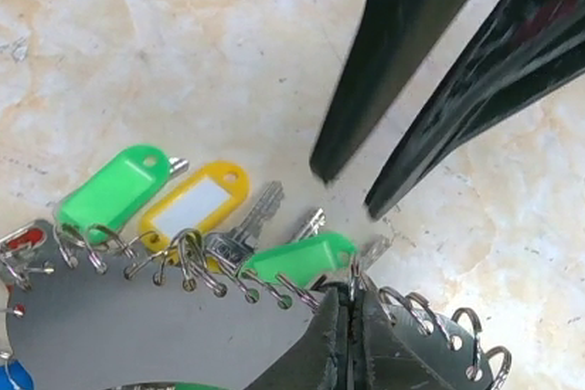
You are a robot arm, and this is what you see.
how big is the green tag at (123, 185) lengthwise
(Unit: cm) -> I'd put the green tag at (123, 185) at 4.3 cm.
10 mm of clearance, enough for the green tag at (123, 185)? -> No
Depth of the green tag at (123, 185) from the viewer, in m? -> The green tag at (123, 185) sits about 0.211 m away.
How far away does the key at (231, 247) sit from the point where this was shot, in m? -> 0.190 m.
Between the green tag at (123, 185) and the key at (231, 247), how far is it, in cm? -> My estimate is 5.6 cm.
